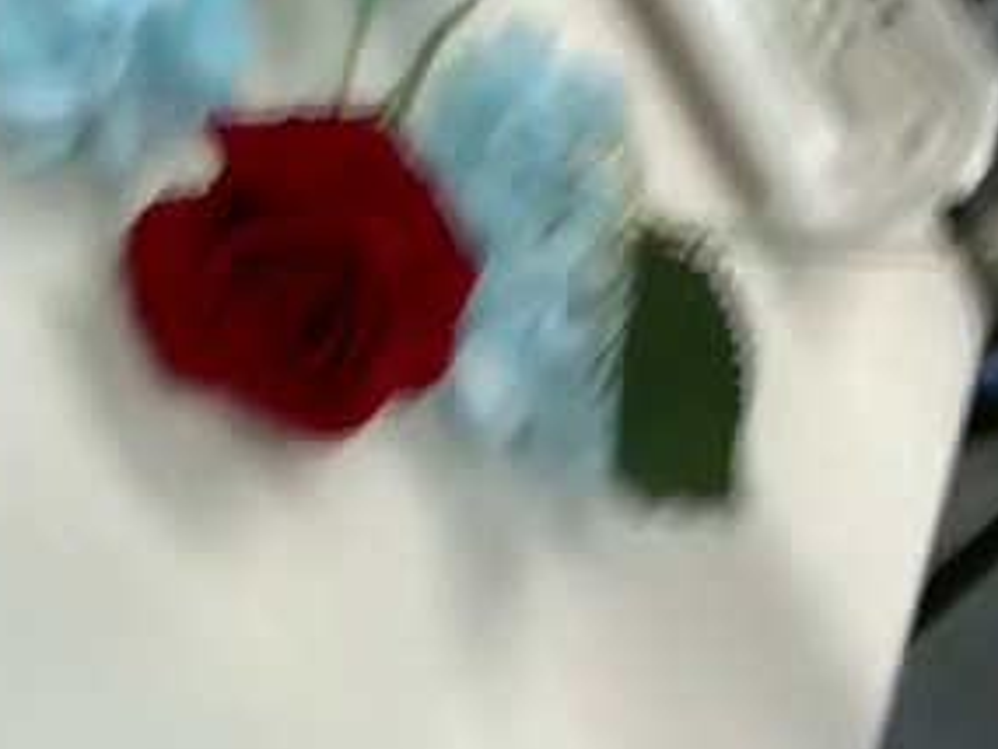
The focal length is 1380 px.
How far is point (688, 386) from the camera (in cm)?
44.5
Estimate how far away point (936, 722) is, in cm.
250.5
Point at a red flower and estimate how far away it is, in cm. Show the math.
Position in the image: (309, 271)
Edges: (154, 353), (432, 190)
Size in the image = sqrt((432 - 154)^2 + (353 - 190)^2) = 322 px
Real size: about 8.5 cm
Depth = focal length * real size / size in the image = 1380 * 8.5 / 322 = 36.4 cm
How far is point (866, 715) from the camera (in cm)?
64.6
